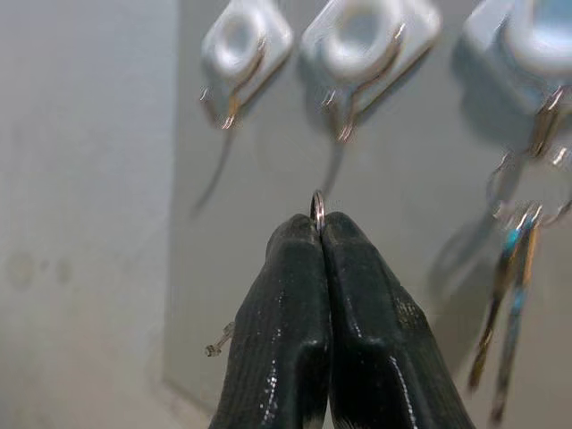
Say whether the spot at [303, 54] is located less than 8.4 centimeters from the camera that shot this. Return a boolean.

False

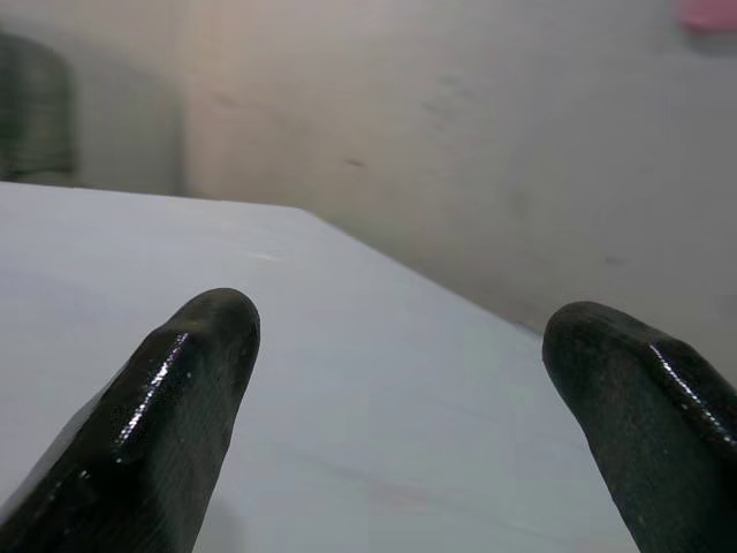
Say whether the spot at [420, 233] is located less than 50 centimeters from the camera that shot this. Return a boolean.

False

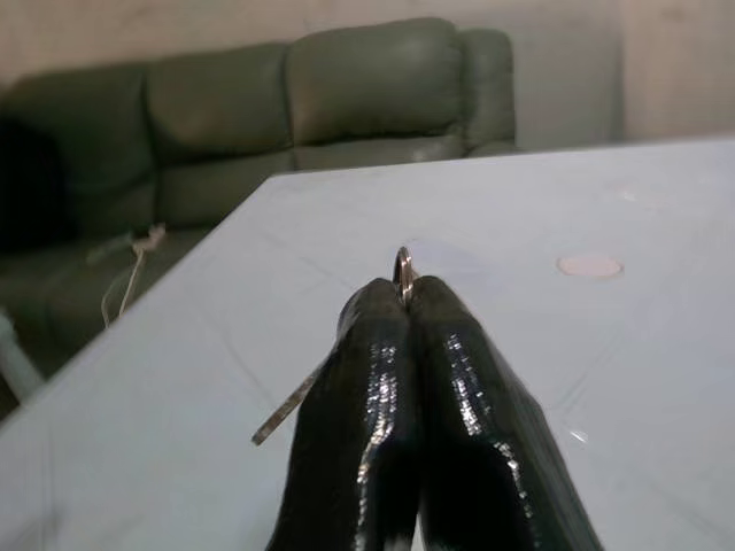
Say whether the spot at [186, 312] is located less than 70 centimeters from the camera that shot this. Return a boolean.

True

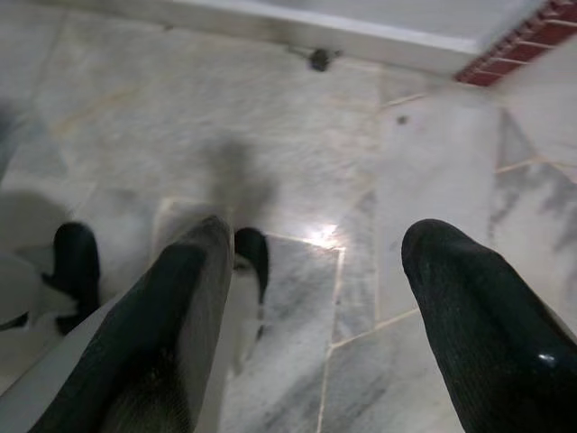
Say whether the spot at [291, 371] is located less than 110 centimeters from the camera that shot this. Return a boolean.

True

